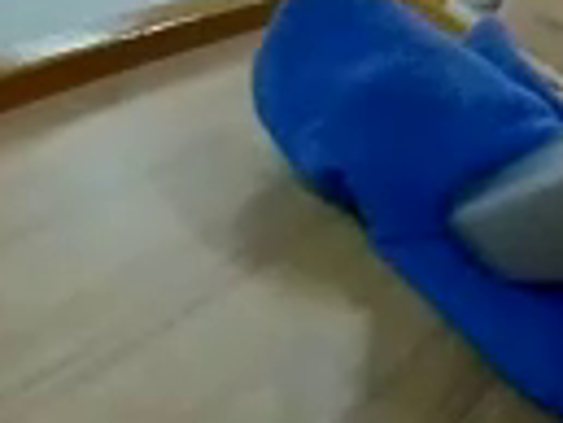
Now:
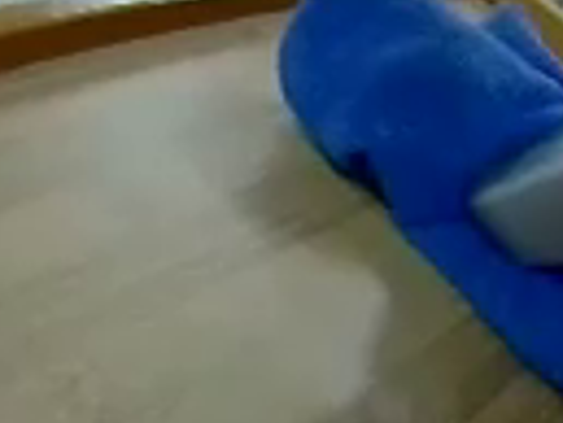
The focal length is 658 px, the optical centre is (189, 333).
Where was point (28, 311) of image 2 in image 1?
out of view
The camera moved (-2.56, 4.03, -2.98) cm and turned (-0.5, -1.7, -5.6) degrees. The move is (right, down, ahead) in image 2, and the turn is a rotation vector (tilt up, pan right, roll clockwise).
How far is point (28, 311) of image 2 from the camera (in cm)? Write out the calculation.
In image 1: out of view, so can't triangulate
Depth: about 13.5 cm
